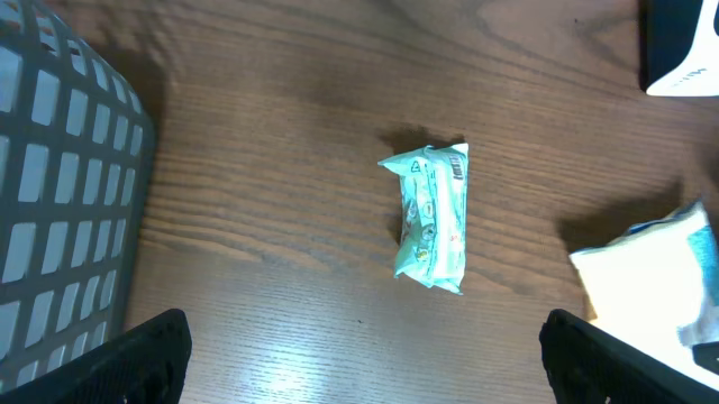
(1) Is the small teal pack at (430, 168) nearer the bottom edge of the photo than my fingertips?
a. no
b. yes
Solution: a.
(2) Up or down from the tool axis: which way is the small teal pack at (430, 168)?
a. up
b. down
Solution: b.
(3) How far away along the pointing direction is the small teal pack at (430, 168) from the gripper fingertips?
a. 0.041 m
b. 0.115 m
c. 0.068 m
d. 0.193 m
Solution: d.
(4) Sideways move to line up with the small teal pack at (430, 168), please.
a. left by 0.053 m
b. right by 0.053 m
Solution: b.
